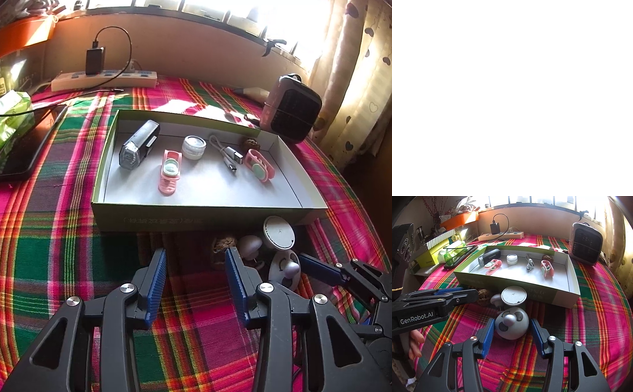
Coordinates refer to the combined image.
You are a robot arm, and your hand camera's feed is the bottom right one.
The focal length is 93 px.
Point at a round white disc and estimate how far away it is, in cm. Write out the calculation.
Position in the image: (514, 295)
Edges: (502, 300), (525, 291)
Span in pixels = √((525 − 502)² + (300 − 291)²) = 25 px
True span ≈ 3.4 cm
Distance = focal length × true span ÷ span in pixels = 93 × 3.4 ÷ 25 = 12.6 cm
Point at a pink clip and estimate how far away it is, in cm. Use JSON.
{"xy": [493, 266], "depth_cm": 19.7}
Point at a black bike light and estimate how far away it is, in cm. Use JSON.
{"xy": [490, 256], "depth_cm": 22.2}
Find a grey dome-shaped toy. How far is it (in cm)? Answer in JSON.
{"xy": [511, 325], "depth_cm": 10.7}
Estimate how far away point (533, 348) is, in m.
0.104
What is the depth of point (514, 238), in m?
0.391
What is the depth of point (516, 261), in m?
0.221
